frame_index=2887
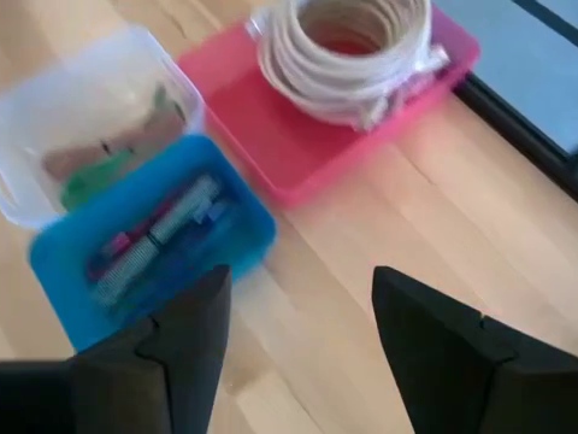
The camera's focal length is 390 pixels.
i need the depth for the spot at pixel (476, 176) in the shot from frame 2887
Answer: around 415 millimeters
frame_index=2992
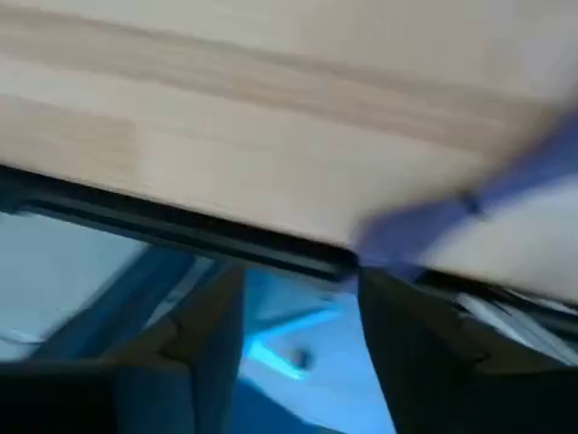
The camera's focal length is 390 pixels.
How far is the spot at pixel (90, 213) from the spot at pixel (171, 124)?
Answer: around 91 millimeters
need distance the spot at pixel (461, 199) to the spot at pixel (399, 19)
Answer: around 86 millimeters
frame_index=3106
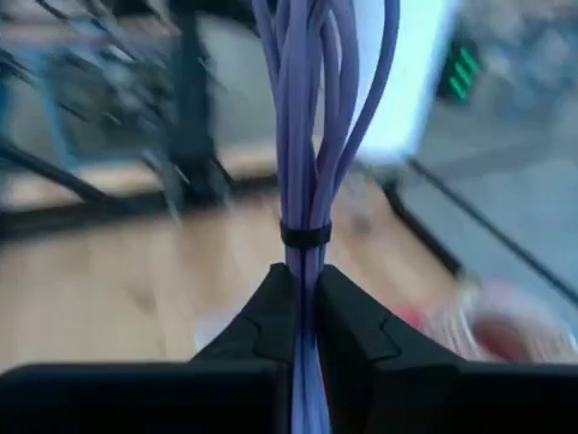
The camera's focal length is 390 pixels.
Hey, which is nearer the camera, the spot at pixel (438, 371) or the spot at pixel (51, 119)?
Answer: the spot at pixel (438, 371)
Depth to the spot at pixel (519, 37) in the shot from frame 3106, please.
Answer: around 3122 millimeters
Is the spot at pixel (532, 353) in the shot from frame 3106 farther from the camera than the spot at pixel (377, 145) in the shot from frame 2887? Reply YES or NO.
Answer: YES
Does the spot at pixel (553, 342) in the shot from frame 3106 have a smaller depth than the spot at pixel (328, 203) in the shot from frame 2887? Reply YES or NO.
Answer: NO
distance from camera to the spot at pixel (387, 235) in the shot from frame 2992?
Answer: around 207 millimeters
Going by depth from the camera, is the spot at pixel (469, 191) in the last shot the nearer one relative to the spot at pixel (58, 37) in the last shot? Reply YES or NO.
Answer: NO
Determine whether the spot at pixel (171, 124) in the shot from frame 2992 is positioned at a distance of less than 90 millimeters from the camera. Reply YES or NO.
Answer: NO
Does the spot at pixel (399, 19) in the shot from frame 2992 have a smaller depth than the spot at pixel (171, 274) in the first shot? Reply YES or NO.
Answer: YES
